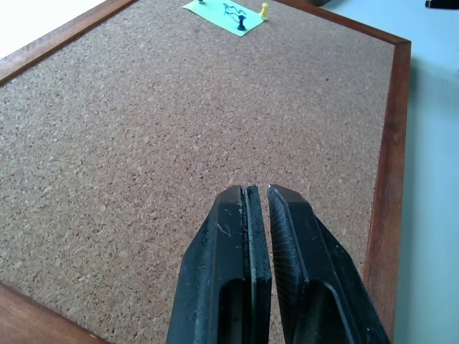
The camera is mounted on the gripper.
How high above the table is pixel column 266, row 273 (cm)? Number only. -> 8.3
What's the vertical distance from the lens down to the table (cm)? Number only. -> 14.6
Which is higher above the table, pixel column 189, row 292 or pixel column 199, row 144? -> pixel column 189, row 292
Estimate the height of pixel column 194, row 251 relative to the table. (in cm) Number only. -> 7.7
